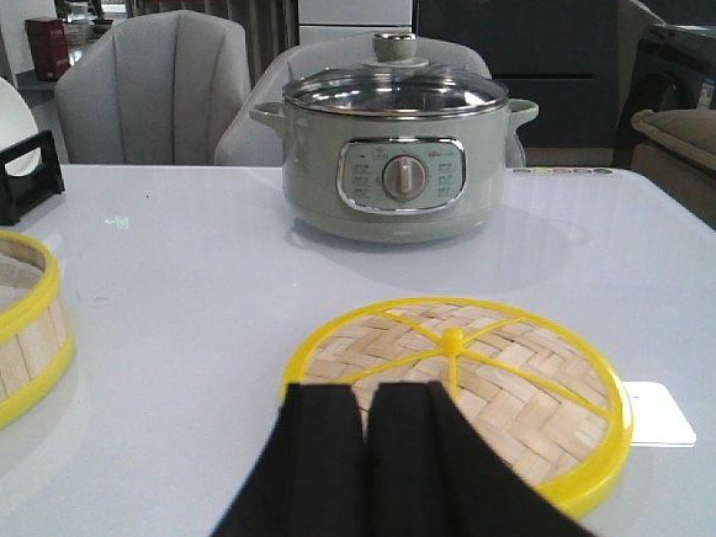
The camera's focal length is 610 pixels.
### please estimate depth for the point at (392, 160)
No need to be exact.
In this image, the depth of the point at (392, 160) is roughly 551 mm.

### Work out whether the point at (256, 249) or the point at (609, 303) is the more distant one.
Looking at the point at (256, 249) and the point at (609, 303), the one further back is the point at (256, 249).

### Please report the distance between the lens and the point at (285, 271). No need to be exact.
From where the picture was taken, the point at (285, 271) is about 575 mm away.

